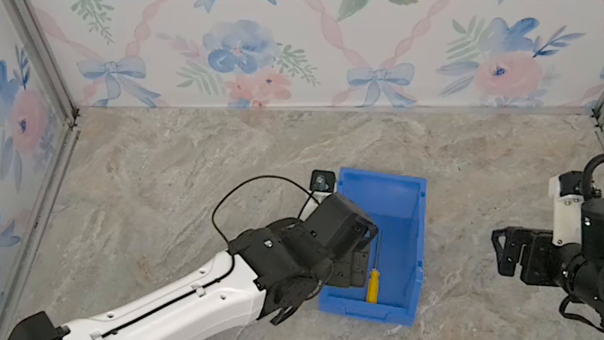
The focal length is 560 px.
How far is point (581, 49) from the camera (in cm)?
113.3
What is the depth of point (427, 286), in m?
0.964
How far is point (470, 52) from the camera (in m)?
1.148
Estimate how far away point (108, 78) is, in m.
1.198
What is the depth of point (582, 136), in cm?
118.0
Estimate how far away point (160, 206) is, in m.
1.072
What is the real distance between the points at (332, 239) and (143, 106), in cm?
77.8
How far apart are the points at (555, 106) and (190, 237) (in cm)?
85.3
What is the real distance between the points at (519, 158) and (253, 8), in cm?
61.2
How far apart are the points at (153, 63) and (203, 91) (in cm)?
12.1
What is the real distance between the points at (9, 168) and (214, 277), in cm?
70.2
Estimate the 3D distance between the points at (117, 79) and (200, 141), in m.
0.228
